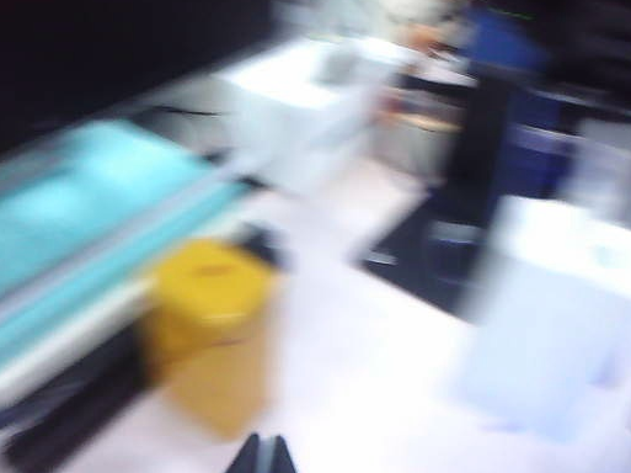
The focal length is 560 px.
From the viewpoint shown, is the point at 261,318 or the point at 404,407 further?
the point at 404,407

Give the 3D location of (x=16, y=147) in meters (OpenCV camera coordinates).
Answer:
(-0.206, -0.062, 0.387)

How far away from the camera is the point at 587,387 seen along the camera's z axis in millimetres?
161

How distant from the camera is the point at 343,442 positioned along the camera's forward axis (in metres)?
0.43

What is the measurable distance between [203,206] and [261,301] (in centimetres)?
16.3

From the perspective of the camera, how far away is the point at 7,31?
0.35 meters

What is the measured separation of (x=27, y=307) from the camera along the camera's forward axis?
394 mm

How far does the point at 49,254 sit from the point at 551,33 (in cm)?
37.7

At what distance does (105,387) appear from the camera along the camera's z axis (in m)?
0.42

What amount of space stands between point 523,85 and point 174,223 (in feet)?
1.11

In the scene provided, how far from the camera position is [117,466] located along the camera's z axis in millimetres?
410

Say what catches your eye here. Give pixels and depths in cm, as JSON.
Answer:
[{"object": "teal books", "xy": [65, 221], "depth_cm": 46.5}]

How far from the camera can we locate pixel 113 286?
0.44 m

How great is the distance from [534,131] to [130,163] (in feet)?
1.33

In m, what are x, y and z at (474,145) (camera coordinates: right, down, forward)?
(0.059, -0.034, 0.207)

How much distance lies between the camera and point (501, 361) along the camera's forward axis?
6.73 inches

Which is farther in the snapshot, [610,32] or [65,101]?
[65,101]

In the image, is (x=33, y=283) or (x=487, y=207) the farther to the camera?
(x=33, y=283)
